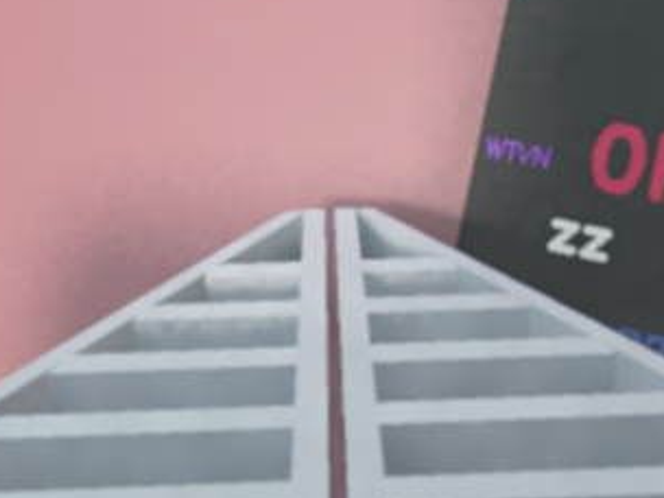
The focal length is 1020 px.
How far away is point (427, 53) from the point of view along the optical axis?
0.094 m

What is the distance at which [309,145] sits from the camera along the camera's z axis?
0.322ft

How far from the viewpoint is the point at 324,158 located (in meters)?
0.098

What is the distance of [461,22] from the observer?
93 millimetres

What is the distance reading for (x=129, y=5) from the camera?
0.106m

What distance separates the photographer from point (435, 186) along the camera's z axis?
0.307ft

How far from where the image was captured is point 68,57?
108 millimetres
